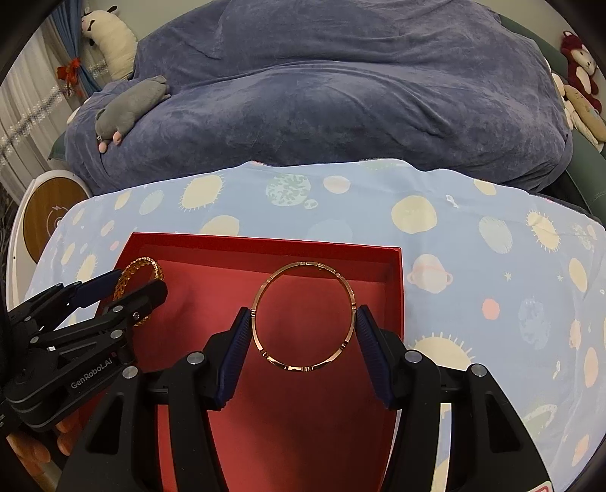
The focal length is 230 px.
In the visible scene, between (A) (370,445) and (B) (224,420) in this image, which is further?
(B) (224,420)

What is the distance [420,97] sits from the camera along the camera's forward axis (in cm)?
49.5

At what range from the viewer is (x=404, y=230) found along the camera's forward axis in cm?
19.8

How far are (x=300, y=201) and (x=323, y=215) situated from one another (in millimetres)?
31

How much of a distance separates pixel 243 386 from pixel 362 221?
0.175 meters

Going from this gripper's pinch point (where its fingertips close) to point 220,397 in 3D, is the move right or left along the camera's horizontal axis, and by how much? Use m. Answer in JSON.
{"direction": "left", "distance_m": 0.028}

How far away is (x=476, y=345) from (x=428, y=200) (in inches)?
5.73

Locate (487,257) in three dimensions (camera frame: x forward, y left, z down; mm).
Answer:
(172, -172, 2)

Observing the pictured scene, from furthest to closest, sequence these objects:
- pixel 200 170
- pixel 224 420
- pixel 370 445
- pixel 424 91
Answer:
pixel 200 170
pixel 424 91
pixel 224 420
pixel 370 445

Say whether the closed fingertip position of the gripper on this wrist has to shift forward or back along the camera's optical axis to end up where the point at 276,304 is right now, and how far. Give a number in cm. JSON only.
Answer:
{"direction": "forward", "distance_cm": 5.1}

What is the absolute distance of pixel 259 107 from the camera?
1.876 ft

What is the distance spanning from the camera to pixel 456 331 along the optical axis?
14.6 cm

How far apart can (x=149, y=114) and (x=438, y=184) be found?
1.104m

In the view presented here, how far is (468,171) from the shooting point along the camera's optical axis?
57.4 cm

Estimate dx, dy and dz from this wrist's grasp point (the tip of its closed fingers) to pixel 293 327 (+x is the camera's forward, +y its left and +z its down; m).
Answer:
(0.040, 0.009, 0.018)

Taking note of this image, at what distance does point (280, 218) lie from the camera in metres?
0.232

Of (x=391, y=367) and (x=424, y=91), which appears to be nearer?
(x=391, y=367)

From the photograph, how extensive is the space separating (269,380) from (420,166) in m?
0.691

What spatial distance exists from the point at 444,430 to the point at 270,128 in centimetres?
71.3

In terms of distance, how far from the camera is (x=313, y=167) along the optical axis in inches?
10.50

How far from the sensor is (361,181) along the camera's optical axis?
9.50 inches

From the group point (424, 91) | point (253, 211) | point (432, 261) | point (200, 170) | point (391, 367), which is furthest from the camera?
point (200, 170)

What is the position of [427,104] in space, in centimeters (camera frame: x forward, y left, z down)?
(49.0, -34.5, -41.9)

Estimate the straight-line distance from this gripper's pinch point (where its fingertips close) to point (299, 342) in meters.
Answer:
0.043

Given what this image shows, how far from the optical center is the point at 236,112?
583 millimetres

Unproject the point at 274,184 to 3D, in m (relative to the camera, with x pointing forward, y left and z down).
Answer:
(0.260, 0.034, -0.081)

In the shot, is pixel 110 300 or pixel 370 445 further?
pixel 110 300
